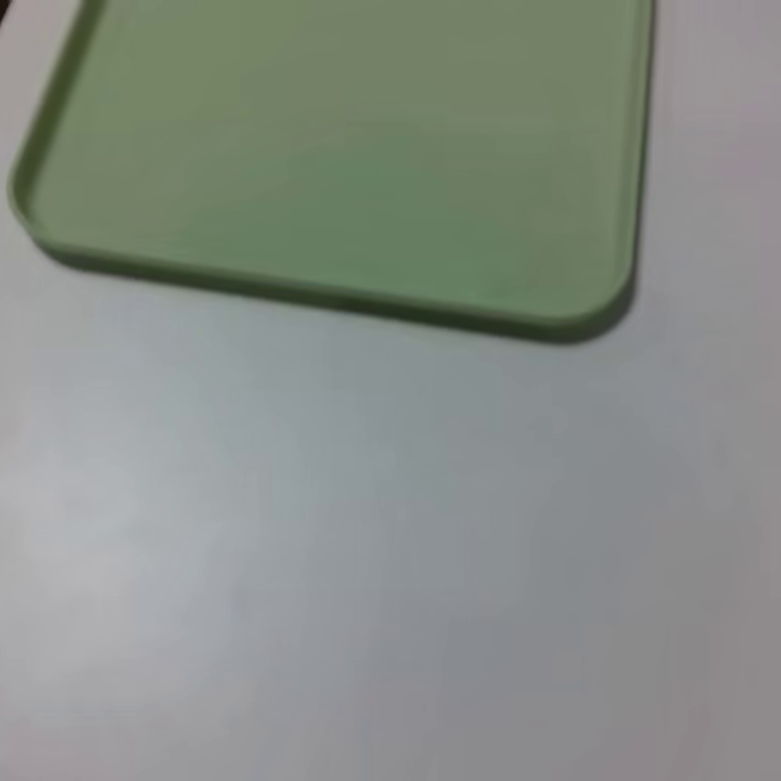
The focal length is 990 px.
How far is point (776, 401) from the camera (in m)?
0.355
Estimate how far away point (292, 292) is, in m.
0.384
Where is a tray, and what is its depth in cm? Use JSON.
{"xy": [405, 158], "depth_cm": 40.1}
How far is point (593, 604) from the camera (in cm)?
32.5
